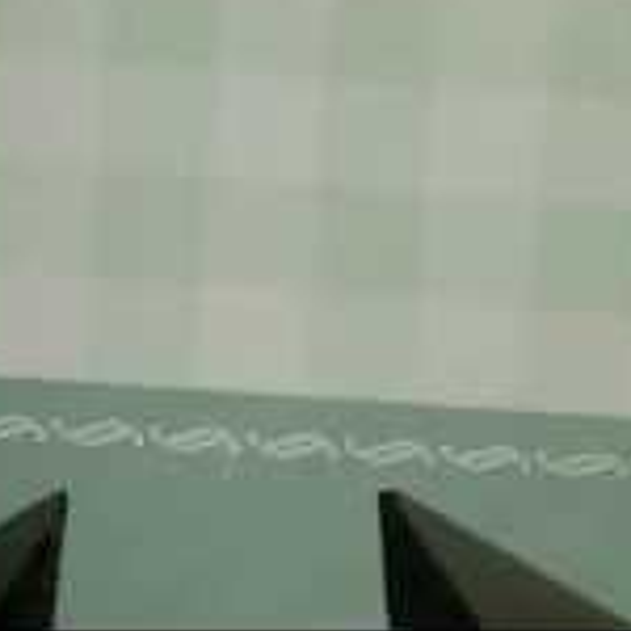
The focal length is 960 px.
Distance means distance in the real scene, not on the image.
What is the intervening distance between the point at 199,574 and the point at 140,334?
3.76 inches

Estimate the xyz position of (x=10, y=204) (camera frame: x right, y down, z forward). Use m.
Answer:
(-0.115, -0.042, 0.355)

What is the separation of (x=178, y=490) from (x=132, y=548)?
29 mm

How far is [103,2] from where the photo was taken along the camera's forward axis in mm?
358

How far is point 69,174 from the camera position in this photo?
359mm

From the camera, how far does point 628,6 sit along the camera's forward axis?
0.39m

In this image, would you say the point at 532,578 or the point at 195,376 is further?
the point at 195,376

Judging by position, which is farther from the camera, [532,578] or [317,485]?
[317,485]

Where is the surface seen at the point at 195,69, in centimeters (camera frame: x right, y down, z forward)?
(-4.6, -9.4, 36.5)

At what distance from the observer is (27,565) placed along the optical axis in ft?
0.52

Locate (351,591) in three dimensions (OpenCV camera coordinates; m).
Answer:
(0.014, 0.108, 0.378)

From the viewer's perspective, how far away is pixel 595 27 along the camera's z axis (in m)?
0.39

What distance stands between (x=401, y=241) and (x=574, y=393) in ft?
0.30

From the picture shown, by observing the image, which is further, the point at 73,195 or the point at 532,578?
the point at 73,195

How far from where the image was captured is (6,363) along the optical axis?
35.7 cm

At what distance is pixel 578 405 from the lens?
0.39m

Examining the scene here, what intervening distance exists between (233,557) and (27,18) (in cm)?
21.9

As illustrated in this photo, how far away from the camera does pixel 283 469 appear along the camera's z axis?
1.224 ft

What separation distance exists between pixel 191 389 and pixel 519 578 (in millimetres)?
229

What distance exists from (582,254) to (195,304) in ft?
0.50

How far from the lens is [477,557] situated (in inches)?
6.32
